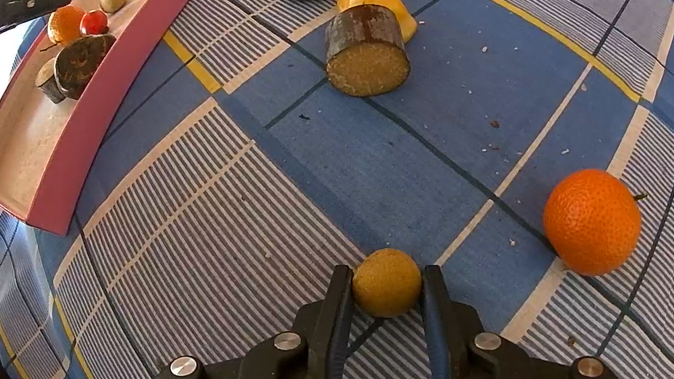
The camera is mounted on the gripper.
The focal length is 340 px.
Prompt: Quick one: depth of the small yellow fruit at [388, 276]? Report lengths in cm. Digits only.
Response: 10.7

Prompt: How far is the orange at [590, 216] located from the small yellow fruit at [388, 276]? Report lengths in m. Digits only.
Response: 0.071

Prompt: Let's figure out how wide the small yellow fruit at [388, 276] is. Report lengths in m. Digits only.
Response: 0.022

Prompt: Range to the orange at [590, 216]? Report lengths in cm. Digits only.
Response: 10.1

